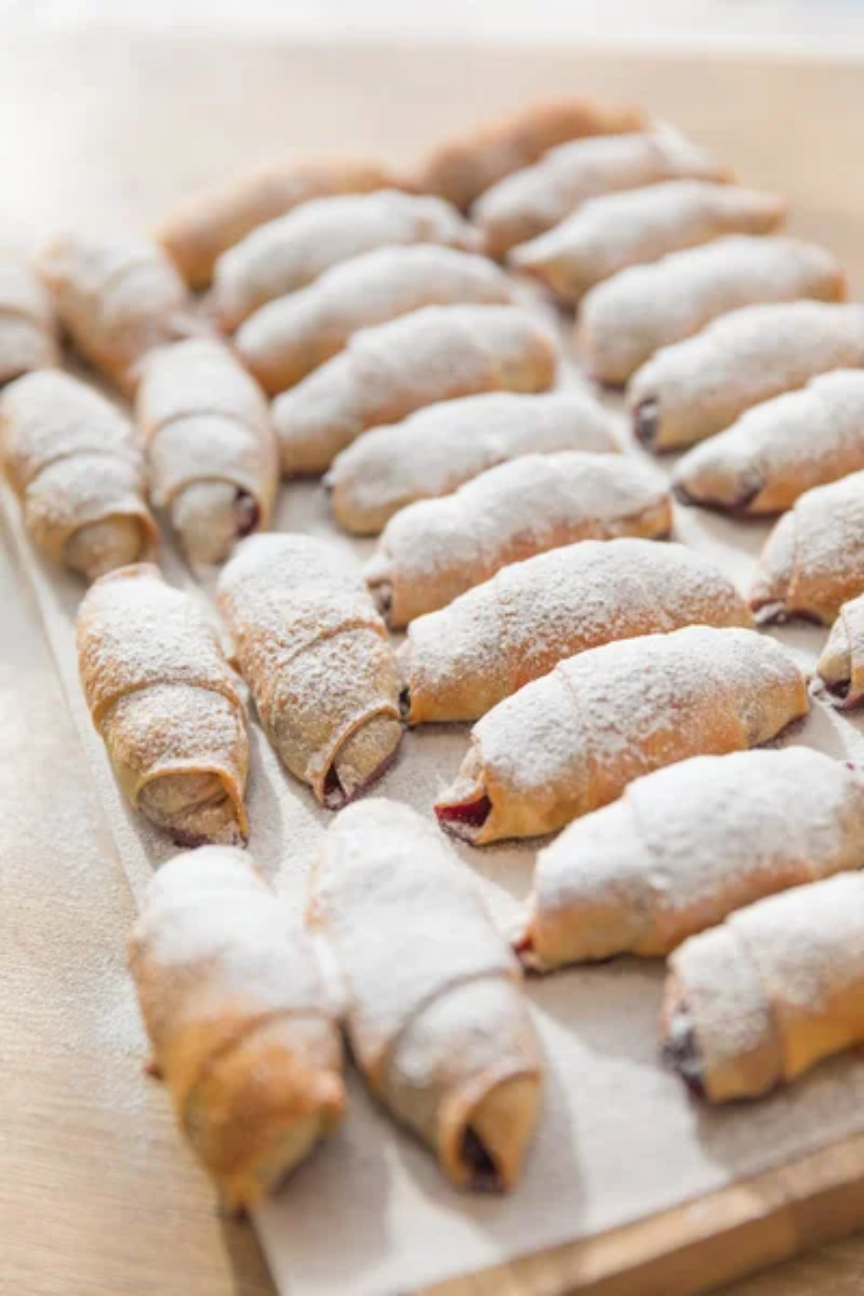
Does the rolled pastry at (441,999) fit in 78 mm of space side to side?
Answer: Yep
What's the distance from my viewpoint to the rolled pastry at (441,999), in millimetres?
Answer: Approximately 399 mm
